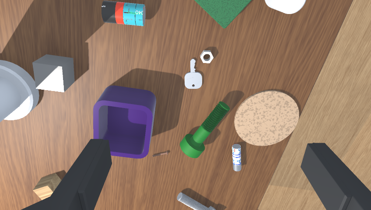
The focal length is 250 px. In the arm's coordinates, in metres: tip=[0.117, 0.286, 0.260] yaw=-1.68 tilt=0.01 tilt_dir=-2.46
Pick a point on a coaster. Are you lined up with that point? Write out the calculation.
Coaster: pixel (266, 117)
Where the gripper would land: (190, 27)
Gap right in the image ≈ 0.126 m
Gap up in the image ≈ -0.137 m
Image right, in the arm's axes = (cos(yaw), sin(yaw)) = (cos(-1.68), sin(-1.68)) = (-0.109, -0.994)
Image up, in the arm's axes = (-sin(yaw), cos(yaw)) = (0.994, -0.109)
Move = gap right · image right + gap up · image up = 0.126 · (-0.109, -0.994) + (-0.137) · (0.994, -0.109) = (-0.150, -0.110) m
New position = tip + move = (0.117, 0.286) + (-0.150, -0.110) = (-0.033, 0.176) m
Distance to move = √((-0.150)² + (-0.110)²) = 0.186 m
Lined up (within 0.02 m)? 0.186 ≥ 0.02, so no
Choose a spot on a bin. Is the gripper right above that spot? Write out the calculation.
Bin: pixel (125, 121)
Where the gripper would land: (190, 27)
Gap right in the image ≈ -0.101 m
Gap up in the image ≈ -0.147 m
Image right, in the arm's axes = (cos(yaw), sin(yaw)) = (cos(-1.68), sin(-1.68)) = (-0.109, -0.994)
Image up, in the arm's axes = (-sin(yaw), cos(yaw)) = (0.994, -0.109)
Move = gap right · image right + gap up · image up = -0.101 · (-0.109, -0.994) + (-0.147) · (0.994, -0.109) = (-0.135, 0.116) m
New position = tip + move = (0.117, 0.286) + (-0.135, 0.116) = (-0.018, 0.402) m
Distance to move = √((-0.135)² + 0.116²) = 0.178 m
Lined up (within 0.02 m)? 0.178 ≥ 0.02, so no
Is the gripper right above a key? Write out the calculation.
Key: pixel (192, 77)
Where the gripper would land: (190, 27)
Gap right in the image ≈ 0.006 m
Gap up in the image ≈ -0.071 m
Image right, in the arm's axes = (cos(yaw), sin(yaw)) = (cos(-1.68), sin(-1.68)) = (-0.109, -0.994)
Image up, in the arm's axes = (-sin(yaw), cos(yaw)) = (0.994, -0.109)
Move = gap right · image right + gap up · image up = 0.006 · (-0.109, -0.994) + (-0.071) · (0.994, -0.109) = (-0.071, 0.002) m
New position = tip + move = (0.117, 0.286) + (-0.071, 0.002) = (0.046, 0.288) m
Distance to move = √((-0.071)² + 0.002²) = 0.071 m
Lined up (within 0.02 m)? 0.071 ≥ 0.02, so no
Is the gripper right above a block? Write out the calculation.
Block: pixel (53, 73)
Where the gripper would land: (190, 27)
Gap right in the image ≈ -0.178 m
Gap up in the image ≈ -0.055 m
Image right, in the arm's axes = (cos(yaw), sin(yaw)) = (cos(-1.68), sin(-1.68)) = (-0.109, -0.994)
Image up, in the arm's axes = (-sin(yaw), cos(yaw)) = (0.994, -0.109)
Move = gap right · image right + gap up · image up = -0.178 · (-0.109, -0.994) + (-0.055) · (0.994, -0.109) = (-0.035, 0.183) m
New position = tip + move = (0.117, 0.286) + (-0.035, 0.183) = (0.082, 0.469) m
Distance to move = √((-0.035)² + 0.183²) = 0.186 m
Lined up (within 0.02 m)? 0.186 ≥ 0.02, so no
